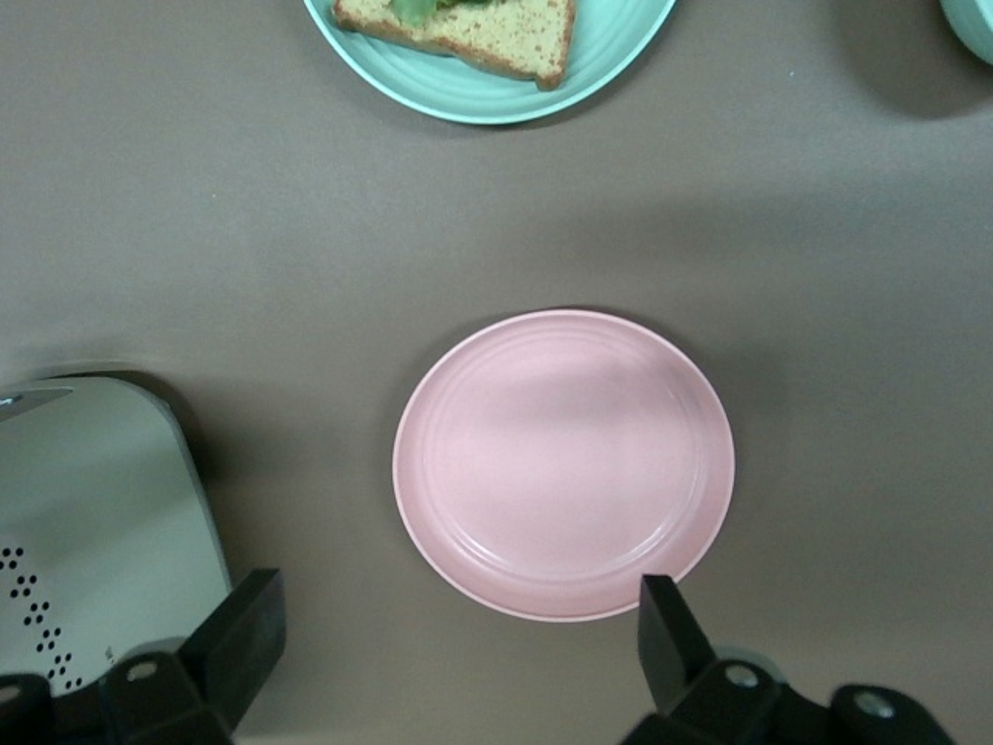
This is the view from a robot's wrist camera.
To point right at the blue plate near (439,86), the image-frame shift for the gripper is up.
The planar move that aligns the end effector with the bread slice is 1.2 centimetres right and 21.6 centimetres up.
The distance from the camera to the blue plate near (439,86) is 31.2 centimetres.
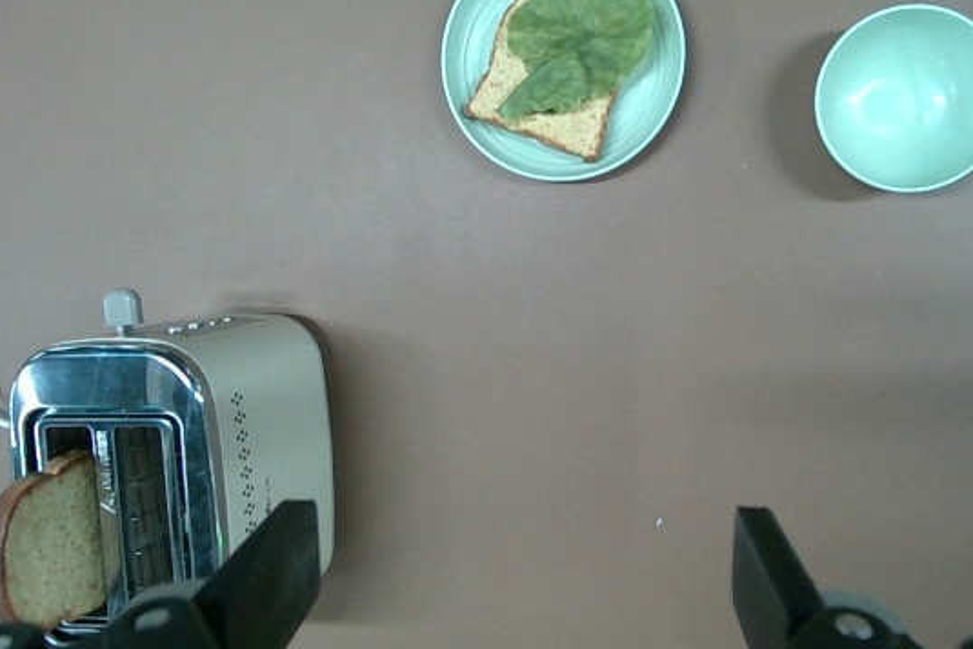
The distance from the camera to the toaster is 46.1 centimetres.
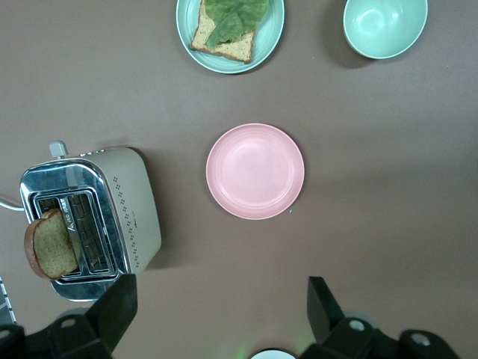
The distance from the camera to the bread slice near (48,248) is 45.8 centimetres.
